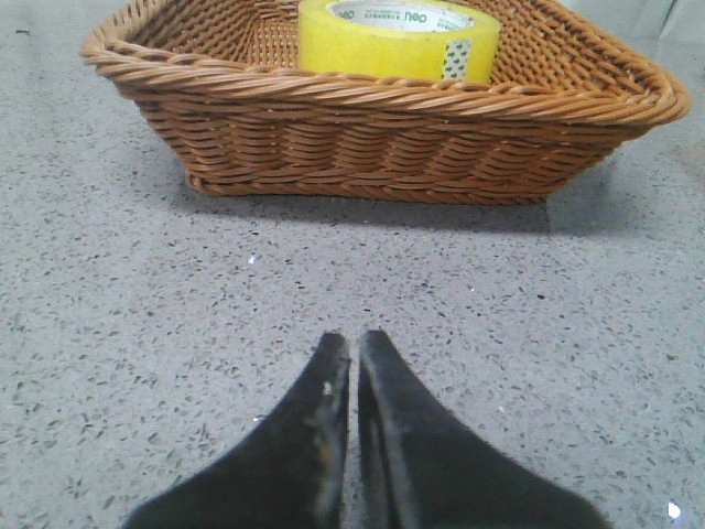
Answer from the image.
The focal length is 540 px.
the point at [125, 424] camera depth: 15.0 centimetres
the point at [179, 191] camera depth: 25.2 centimetres
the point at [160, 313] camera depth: 18.6 centimetres
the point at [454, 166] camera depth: 23.3 centimetres
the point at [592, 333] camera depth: 19.7 centimetres
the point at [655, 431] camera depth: 16.4 centimetres
